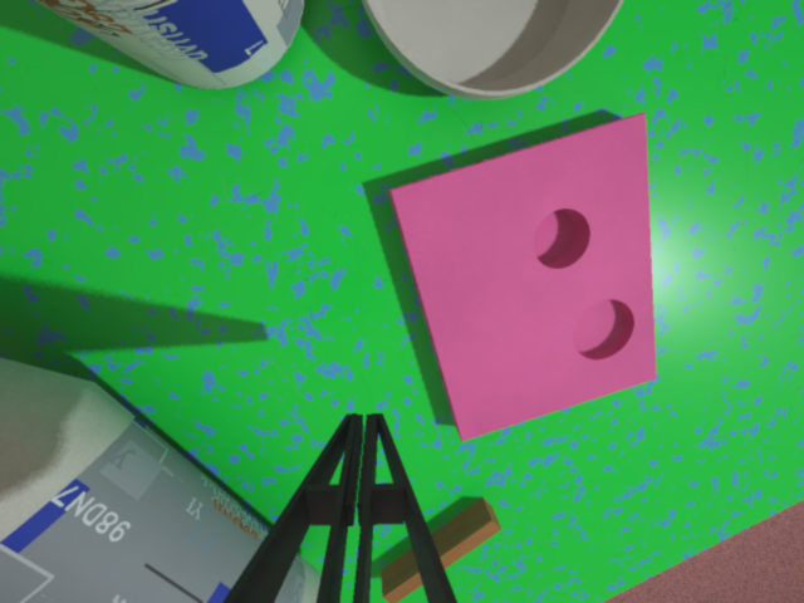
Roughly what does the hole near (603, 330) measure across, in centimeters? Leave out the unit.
2.9
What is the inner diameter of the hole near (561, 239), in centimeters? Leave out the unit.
2.4
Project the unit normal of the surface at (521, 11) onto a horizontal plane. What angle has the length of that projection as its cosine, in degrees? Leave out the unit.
90
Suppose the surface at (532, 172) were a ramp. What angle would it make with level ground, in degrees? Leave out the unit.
0
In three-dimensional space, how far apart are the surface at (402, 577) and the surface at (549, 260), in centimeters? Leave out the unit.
18.3
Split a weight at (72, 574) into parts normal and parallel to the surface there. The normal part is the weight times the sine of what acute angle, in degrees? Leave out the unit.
57
